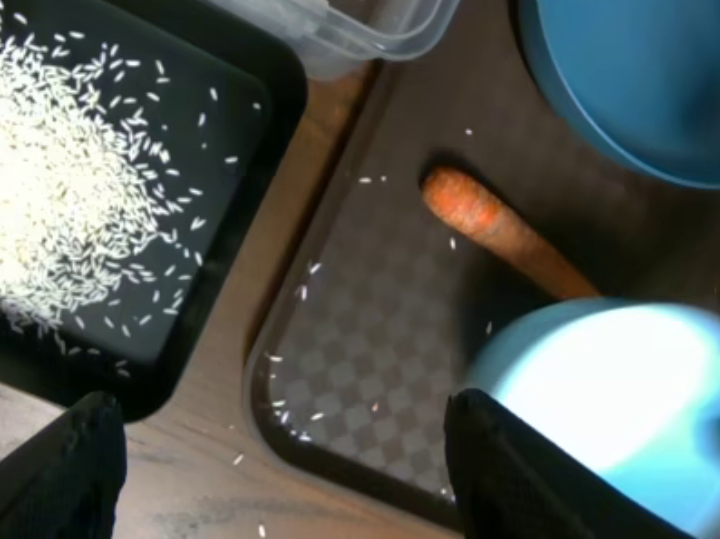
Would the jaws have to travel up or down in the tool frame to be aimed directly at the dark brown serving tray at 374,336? down
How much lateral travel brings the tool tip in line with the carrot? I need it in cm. right: 10 cm
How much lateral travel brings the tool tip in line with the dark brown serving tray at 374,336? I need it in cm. right: 5 cm
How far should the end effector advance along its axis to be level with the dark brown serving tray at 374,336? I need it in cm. 19 cm
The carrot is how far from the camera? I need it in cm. 31 cm
